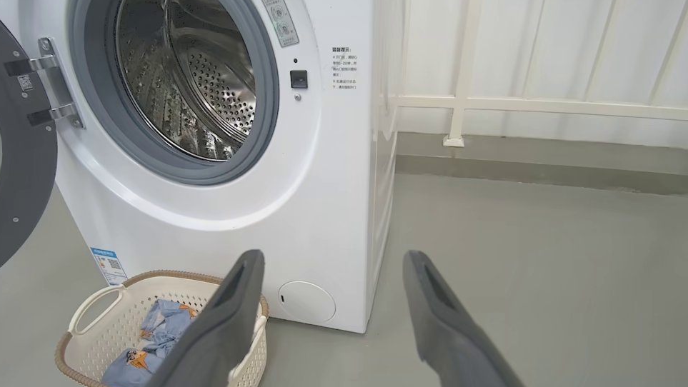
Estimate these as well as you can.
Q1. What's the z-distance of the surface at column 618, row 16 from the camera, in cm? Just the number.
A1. 102.1

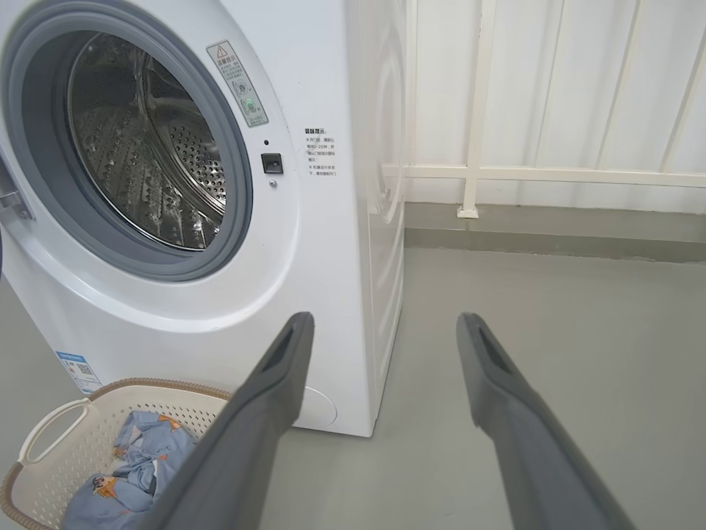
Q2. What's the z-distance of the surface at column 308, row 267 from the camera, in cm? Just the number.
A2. 43.6

